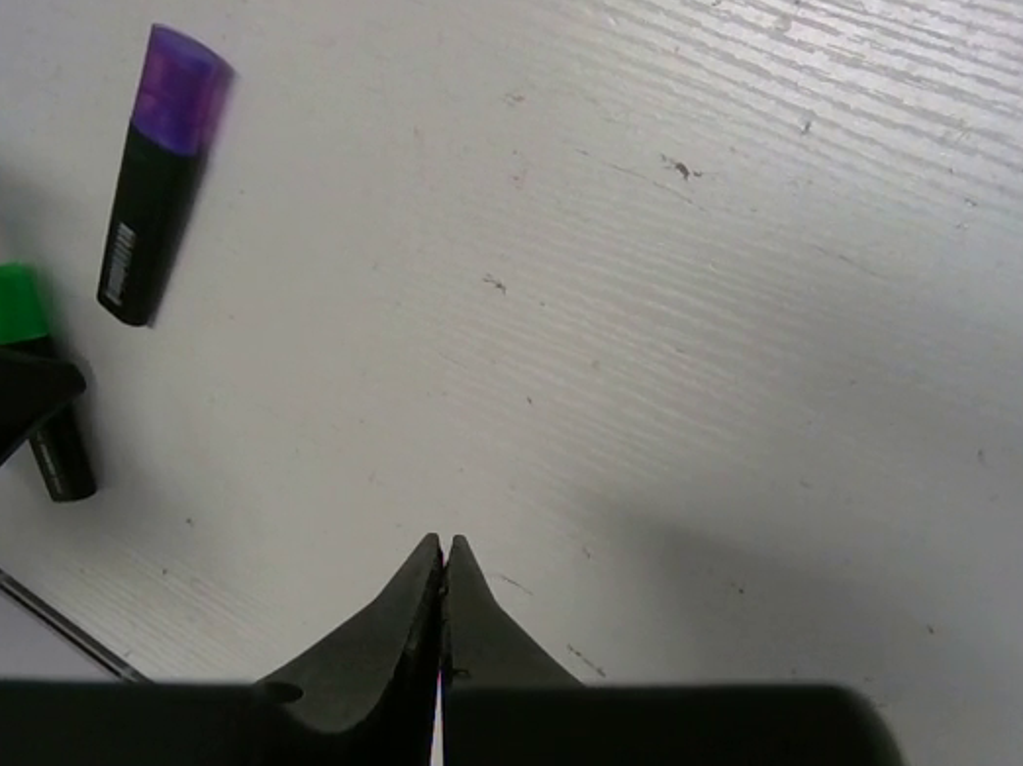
0.01 m of clearance, enough for the purple-black highlighter at 187,81? Write 1 for yes and 0 for no.
0

Depth of the green-black highlighter at 8,292 from the viewer?
0.317 m.

What's the biggest dimension of the purple-black highlighter at 187,81?
0.105 m.

Tell me how far it is between the green-black highlighter at 8,292 and the purple-black highlighter at 187,81.
0.135 m.

